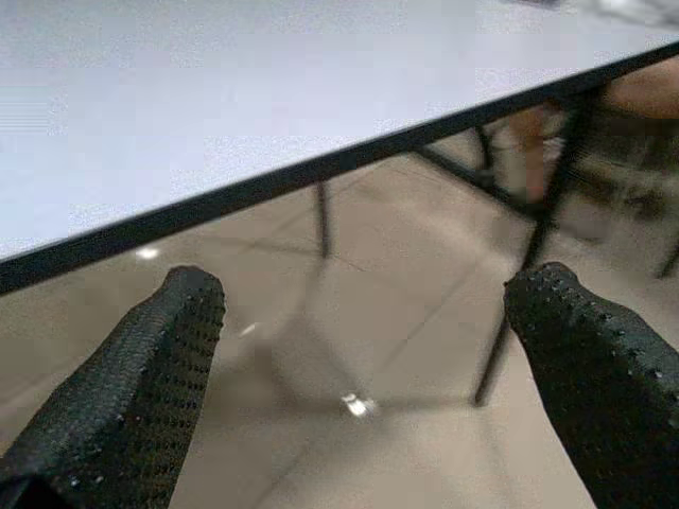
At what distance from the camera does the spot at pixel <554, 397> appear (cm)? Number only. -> 8.3
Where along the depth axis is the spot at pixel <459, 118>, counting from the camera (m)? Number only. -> 0.251
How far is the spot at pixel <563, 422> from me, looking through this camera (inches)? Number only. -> 3.1
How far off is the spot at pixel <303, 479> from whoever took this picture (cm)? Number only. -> 76.1
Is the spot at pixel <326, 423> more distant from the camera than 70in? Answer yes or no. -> No
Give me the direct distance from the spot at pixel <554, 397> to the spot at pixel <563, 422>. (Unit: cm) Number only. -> 0.5
